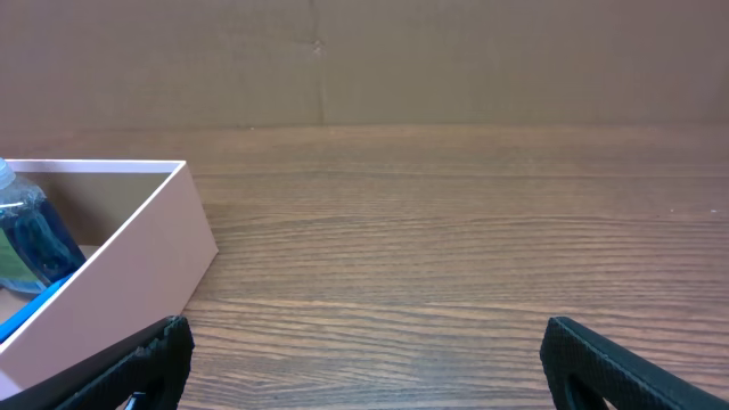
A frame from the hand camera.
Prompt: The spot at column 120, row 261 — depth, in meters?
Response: Approx. 0.242 m

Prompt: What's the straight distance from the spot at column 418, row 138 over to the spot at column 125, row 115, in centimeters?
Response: Approx. 50.6 cm

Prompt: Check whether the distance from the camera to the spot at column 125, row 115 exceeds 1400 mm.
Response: Nope

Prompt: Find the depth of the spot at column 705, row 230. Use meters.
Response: Approx. 0.372 m

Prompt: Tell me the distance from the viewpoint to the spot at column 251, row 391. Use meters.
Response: Approx. 0.256 m

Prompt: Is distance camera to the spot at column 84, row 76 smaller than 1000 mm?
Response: Yep

